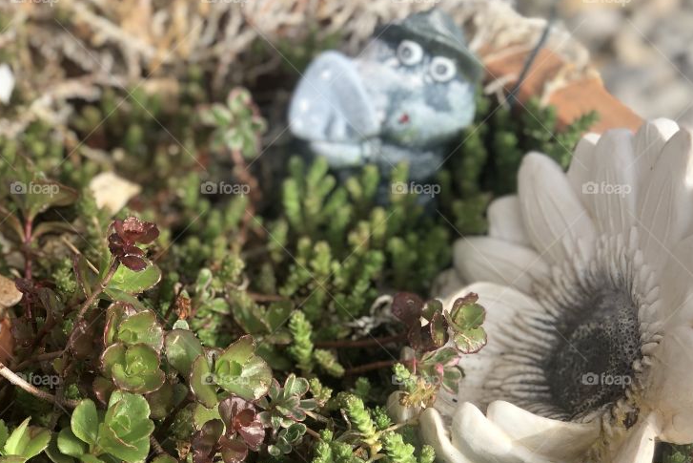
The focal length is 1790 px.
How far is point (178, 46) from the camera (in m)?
0.61
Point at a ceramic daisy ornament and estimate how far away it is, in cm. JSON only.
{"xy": [593, 314], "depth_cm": 48.9}
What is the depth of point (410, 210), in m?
0.55
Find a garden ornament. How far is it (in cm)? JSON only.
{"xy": [392, 97], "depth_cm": 55.5}
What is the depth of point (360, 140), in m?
0.56
